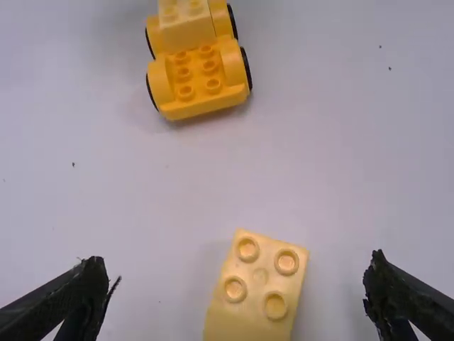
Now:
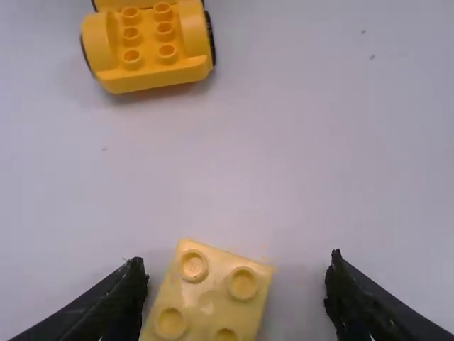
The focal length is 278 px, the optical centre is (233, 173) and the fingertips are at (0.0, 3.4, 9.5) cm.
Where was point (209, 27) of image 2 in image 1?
[245, 60]
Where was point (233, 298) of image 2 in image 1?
[279, 272]
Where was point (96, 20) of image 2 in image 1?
[157, 65]
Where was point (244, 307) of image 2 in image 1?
[288, 279]
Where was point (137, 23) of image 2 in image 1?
[187, 62]
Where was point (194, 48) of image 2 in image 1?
[233, 79]
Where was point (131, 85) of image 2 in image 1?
[186, 113]
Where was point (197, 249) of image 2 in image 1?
[250, 235]
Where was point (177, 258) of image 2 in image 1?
[234, 243]
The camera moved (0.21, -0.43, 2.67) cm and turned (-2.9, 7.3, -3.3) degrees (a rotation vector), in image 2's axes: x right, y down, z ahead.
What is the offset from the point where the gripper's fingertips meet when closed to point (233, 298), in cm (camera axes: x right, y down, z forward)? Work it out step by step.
Same point in image 1: (279, 272)
Lens distortion: small
With the camera's turn undone = (279, 272) rotated by (2.9, -7.3, 3.3) degrees = (238, 257)
Parallax in y = 257 - 298 = -41 px
Pixels from centre = 257 - 173 = 84 px
Depth = (focal length * move down - pixels from centre * move ahead) / parallax = (278 * (-0.43) - 84 * 2.67) / (-41) = (-119.54 - 224.28) / (-41) = -343.82 / (-41) = 8.4 cm
Right of the camera = (x - centre x) * depth / focal length = (233 - 233) * 8.4 / 278 = 0.0 cm
Down from the camera = (y - centre y) * depth / focal length = (298 - 173) * 8.4 / 278 = 3.8 cm
From the fingertips = (right, down, depth) - fingertips = (0.0, 3.8, 8.4) - (0.0, 3.4, 9.5) = (0.0, 0.4, -1.1) cm
Between the fingers? yes
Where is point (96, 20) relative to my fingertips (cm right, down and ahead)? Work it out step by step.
Same point in image 1: (157, 65)
Lens distortion: small, but the parallax is too slight for a reliable depth
Depth ≈ 12.3 cm
Right of the camera = (x - centre x) * depth / focal length = (96 - 233) * 12.3 / 278 = -6.1 cm
Down from the camera = (y - centre y) * depth / focal length = (20 - 173) * 12.3 / 278 = -6.8 cm
From the fingertips = (right, down, depth) - fingertips = (-6.1, -6.8, 12.3) - (0.0, 3.4, 9.5) = (-6.1, -10.2, 2.8) cm
Between the fingers? no
